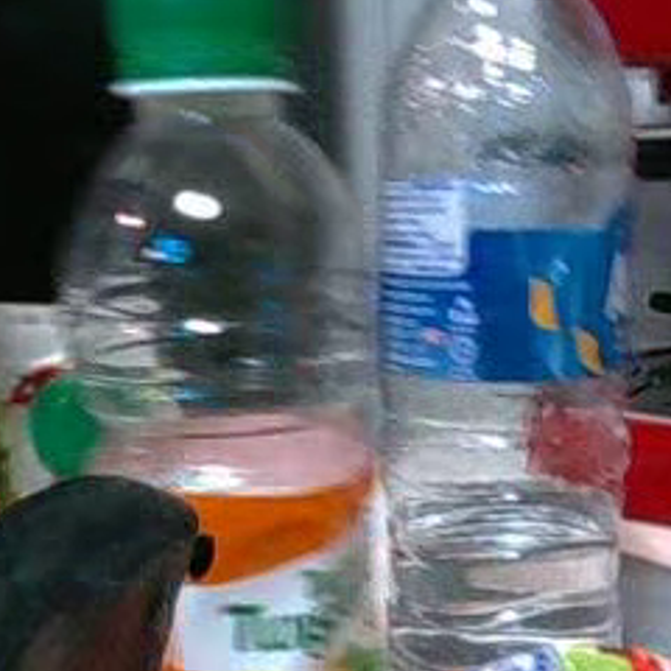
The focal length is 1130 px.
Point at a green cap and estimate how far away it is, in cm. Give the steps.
Pixel: (188, 15)
Edges: (107, 19), (297, 19)
Span in pixels = 297 − 107 = 190 px
True span ≈ 3.4 cm
Depth = focal length × true span ÷ span in pixels = 1130 × 3.4 ÷ 190 = 20.2 cm
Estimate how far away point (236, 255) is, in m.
0.20
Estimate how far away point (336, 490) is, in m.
0.20
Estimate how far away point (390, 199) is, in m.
0.26
